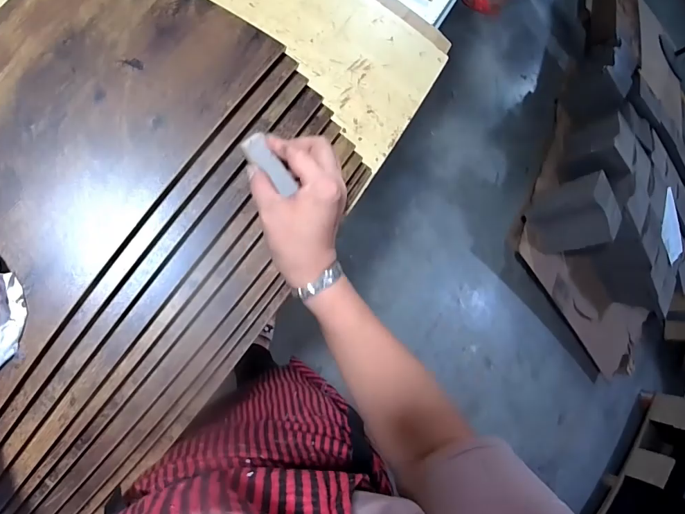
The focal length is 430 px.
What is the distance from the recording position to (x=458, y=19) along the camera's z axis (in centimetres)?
157.8

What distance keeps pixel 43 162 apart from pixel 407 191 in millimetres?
1293

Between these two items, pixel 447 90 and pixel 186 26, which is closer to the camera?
pixel 186 26

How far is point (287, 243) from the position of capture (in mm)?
341

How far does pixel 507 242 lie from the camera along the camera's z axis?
1593 millimetres

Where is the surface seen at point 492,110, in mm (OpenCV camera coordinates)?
(669, -589, 1650)

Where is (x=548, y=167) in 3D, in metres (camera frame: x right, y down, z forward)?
(0.818, -0.321, 1.476)

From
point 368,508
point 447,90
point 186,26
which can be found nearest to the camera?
point 368,508

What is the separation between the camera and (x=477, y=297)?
5.090ft

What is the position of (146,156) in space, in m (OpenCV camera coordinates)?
(-0.162, -0.086, 0.323)

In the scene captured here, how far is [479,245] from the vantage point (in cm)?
156.9

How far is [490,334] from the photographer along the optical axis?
1568mm

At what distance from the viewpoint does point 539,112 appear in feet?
5.337

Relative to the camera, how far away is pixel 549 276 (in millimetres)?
1536

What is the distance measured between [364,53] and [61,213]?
441mm

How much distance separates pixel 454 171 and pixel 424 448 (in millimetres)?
1334

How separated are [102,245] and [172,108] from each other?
13.6cm

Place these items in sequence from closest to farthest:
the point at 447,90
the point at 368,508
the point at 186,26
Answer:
the point at 368,508
the point at 186,26
the point at 447,90

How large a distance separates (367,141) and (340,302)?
255 mm

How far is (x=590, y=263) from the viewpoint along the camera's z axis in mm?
1551

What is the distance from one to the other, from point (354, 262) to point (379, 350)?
1088mm

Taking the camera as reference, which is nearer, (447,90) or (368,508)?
(368,508)
